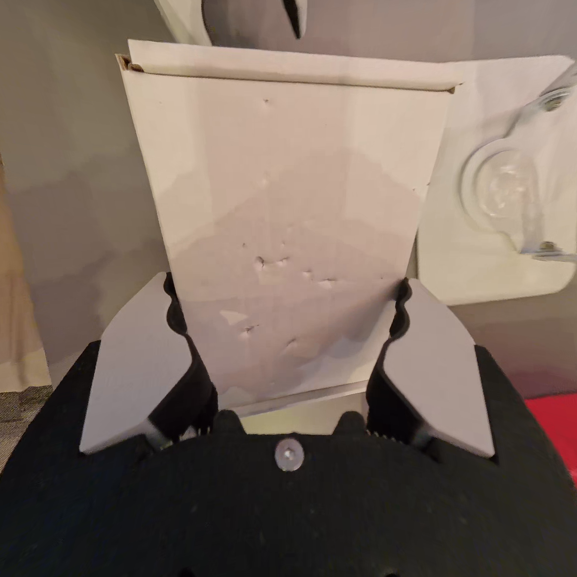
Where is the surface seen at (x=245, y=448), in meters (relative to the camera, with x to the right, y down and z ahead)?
(-0.009, 0.033, 0.050)

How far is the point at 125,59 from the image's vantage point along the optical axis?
6.6cm

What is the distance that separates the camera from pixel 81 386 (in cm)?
6.5

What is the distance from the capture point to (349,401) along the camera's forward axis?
0.259 m

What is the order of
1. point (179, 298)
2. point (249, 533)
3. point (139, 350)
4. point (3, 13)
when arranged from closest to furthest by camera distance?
point (249, 533) < point (139, 350) < point (179, 298) < point (3, 13)

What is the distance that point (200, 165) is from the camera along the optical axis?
0.078 m

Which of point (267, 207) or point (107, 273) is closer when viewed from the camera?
point (267, 207)

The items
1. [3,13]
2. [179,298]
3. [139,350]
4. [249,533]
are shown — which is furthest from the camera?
[3,13]

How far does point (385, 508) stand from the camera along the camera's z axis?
0.043 metres

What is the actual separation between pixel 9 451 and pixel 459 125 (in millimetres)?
1621

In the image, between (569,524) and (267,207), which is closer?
(569,524)

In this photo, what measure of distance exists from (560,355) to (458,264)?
164 mm

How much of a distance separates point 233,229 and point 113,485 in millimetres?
75

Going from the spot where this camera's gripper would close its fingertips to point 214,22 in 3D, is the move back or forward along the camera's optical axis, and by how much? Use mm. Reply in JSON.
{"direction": "forward", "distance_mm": 65}

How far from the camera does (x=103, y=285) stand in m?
0.228

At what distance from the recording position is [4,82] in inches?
7.99

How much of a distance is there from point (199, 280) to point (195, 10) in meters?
0.166

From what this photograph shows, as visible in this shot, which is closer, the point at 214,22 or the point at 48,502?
the point at 48,502

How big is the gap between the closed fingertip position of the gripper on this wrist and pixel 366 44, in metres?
0.234

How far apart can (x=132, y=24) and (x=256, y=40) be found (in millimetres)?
104

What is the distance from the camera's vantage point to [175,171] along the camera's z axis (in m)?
0.077

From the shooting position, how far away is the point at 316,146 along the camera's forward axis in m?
0.083

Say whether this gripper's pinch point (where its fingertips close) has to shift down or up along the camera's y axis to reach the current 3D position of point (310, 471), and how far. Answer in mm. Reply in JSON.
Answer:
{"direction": "down", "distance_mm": 46}

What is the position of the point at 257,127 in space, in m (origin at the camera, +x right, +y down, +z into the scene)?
(-0.010, -0.051, 0.076)

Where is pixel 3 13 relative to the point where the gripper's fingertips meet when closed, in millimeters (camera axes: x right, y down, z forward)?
(-233, -214, 54)

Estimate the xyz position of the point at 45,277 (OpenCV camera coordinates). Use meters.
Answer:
(-0.224, -0.010, 0.223)

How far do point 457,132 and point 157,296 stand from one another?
29.3cm
